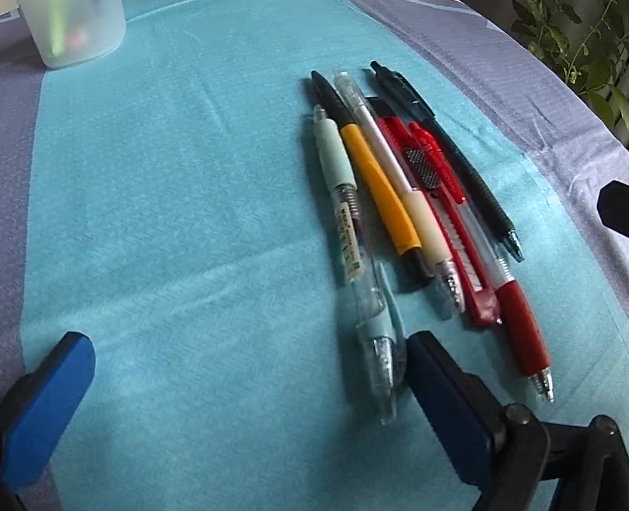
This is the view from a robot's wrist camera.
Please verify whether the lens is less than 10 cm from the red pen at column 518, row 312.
no
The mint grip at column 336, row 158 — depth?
14.9 cm
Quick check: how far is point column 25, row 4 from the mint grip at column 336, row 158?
22.4 cm
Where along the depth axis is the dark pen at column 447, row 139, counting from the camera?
16.7 cm
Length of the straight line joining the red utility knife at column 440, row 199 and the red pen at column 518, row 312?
5.7 cm
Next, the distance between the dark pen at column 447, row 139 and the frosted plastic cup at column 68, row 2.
23.9 cm
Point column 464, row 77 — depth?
21.7 cm
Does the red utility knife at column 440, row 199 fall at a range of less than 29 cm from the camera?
yes
